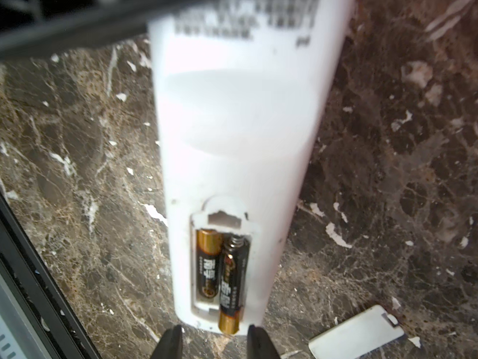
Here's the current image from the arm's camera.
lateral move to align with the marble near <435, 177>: Right by 0.139 metres.
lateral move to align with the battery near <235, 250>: Right by 0.010 metres.
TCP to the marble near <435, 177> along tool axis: 0.078 metres.
